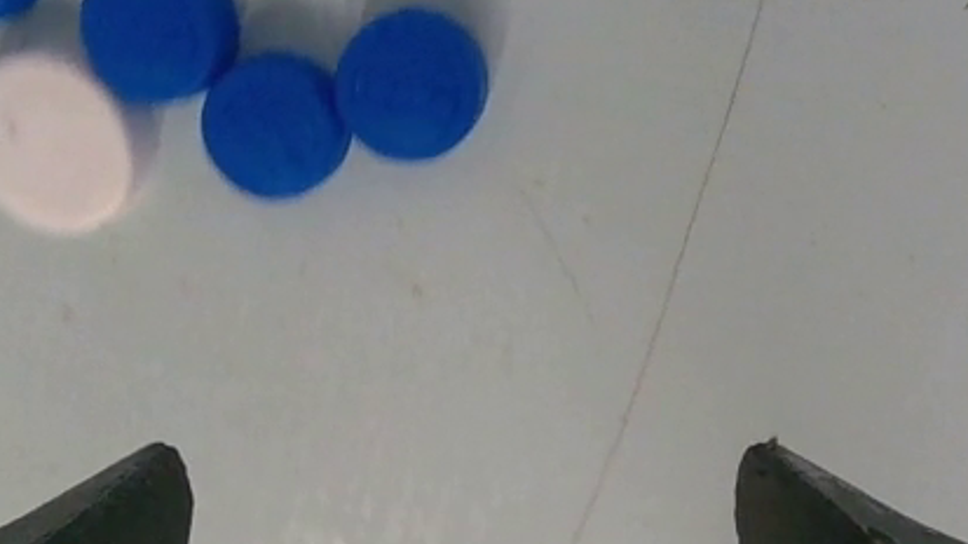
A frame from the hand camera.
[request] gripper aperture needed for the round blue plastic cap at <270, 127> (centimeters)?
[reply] 2.8 cm.
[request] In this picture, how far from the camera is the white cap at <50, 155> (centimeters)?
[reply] 21.7 cm.
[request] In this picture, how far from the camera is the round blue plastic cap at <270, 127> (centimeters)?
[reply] 20.8 cm.
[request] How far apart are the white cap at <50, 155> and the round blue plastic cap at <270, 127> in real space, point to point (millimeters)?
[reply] 51 mm.
